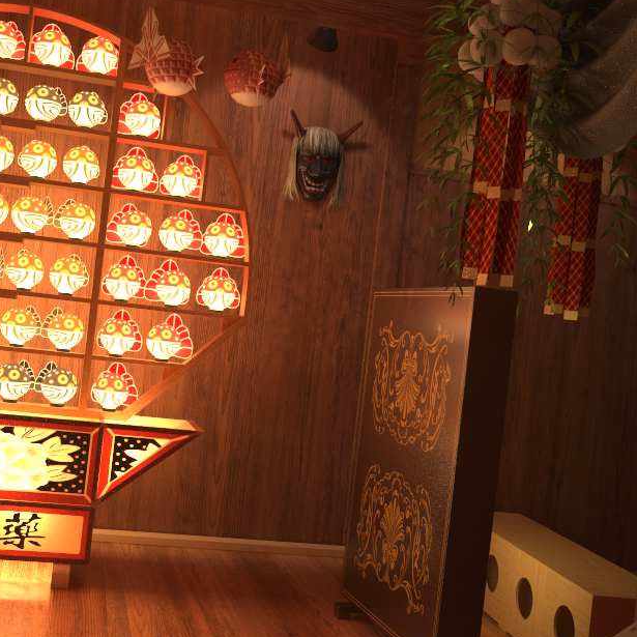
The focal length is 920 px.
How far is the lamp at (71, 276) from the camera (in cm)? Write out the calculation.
Endpoints: (52, 284), (84, 264)
Real size ≈ 15.0 cm
Size in the image = √((84 − 52)² + (284 − 264)²) = 38 px
Depth = focal length × real size / size in the image = 920 × 15.0 / 38 = 363.2 cm
